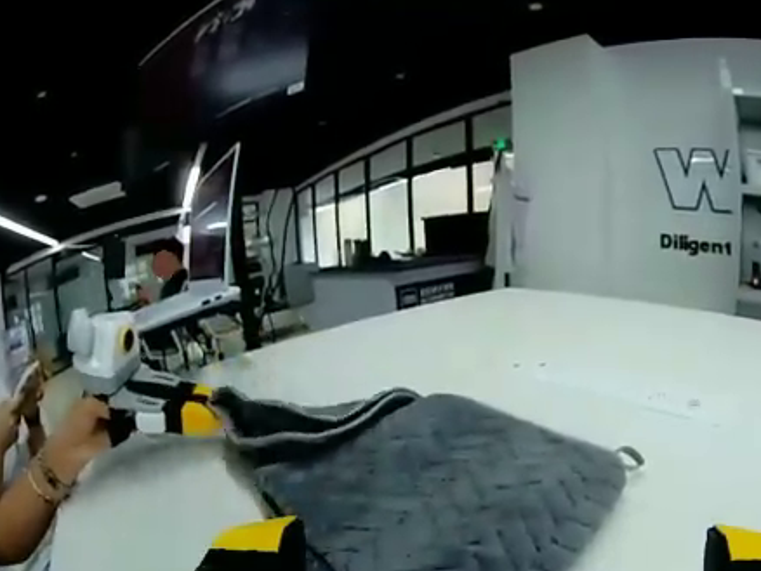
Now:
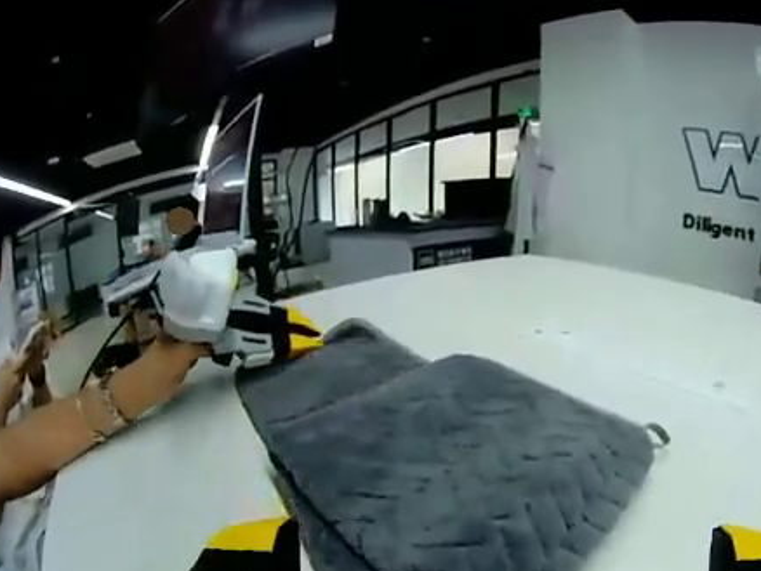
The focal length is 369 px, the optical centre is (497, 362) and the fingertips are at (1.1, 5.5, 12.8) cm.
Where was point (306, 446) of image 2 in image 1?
[296, 485]
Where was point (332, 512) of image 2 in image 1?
[322, 545]
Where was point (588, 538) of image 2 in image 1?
[558, 559]
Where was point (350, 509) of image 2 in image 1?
[337, 541]
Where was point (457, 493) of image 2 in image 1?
[436, 523]
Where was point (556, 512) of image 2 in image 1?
[526, 536]
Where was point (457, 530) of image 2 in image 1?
[436, 556]
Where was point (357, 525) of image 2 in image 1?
[344, 555]
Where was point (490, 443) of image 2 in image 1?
[465, 476]
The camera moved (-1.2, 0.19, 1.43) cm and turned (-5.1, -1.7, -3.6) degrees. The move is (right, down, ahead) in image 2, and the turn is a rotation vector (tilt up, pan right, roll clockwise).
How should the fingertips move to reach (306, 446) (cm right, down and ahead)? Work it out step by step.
Match in image 1: (296, 485)
Lens distortion: too large to triangulate
Depth ≈ 18.4 cm
Right of the camera ≈ -10.8 cm
Down from the camera ≈ 4.8 cm
From the fingertips = (right, down, depth) - fingertips = (-10.8, 4.8, 18.4) - (1.1, 5.5, 12.8) = (-11.9, -0.7, 5.6) cm
Between the fingers? no
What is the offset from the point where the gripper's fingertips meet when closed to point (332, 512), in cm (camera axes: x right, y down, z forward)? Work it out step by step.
Match in image 1: (322, 545)
Lens distortion: too large to triangulate
Depth ≈ 14.8 cm
Right of the camera ≈ -7.6 cm
Down from the camera ≈ 7.0 cm
From the fingertips = (right, down, depth) - fingertips = (-7.6, 7.0, 14.8) - (1.1, 5.5, 12.8) = (-8.7, 1.5, 2.0) cm
Between the fingers? no
